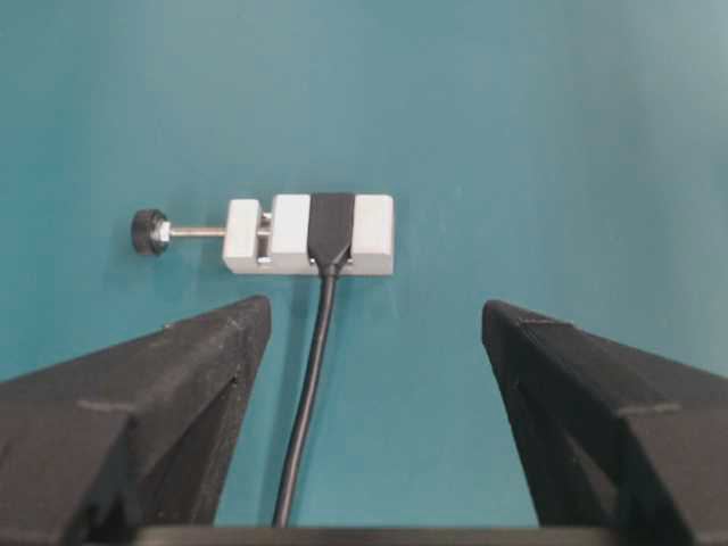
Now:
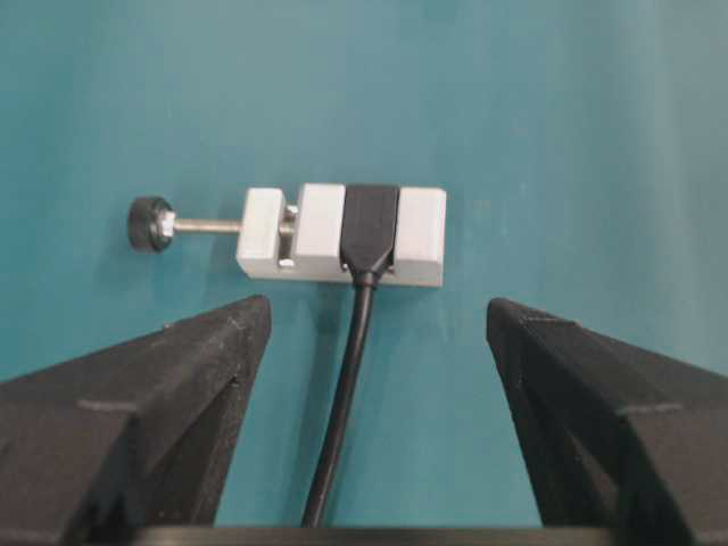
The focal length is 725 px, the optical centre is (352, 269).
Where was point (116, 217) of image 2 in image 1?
[119, 228]
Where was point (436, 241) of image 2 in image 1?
[386, 237]
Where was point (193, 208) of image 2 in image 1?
[185, 217]
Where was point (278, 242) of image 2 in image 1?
[256, 243]
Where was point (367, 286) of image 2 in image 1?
[331, 276]
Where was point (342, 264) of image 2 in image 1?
[310, 259]
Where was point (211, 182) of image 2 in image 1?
[198, 195]
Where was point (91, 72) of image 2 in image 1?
[90, 103]
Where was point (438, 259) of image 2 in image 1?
[388, 252]
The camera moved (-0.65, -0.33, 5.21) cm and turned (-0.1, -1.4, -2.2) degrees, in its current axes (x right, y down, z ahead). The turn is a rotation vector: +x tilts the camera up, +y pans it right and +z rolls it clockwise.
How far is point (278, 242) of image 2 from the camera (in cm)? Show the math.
Match in image 1: (256, 243)
Lens distortion: small
With the camera's turn undone = (256, 243) rotated by (0.1, 1.4, 2.2) degrees = (275, 238)
Parallax in y = 238 - 242 = -4 px, too small to triangulate
Estimated depth ≈ 24.3 cm
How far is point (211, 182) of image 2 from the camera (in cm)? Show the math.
Match in image 1: (198, 195)
Lens distortion: small
With the camera's turn undone = (198, 195) rotated by (0.1, 1.4, 2.2) degrees = (219, 189)
Parallax in x = 219 - 211 = 8 px, too small to triangulate
Estimated depth ≈ 27.4 cm
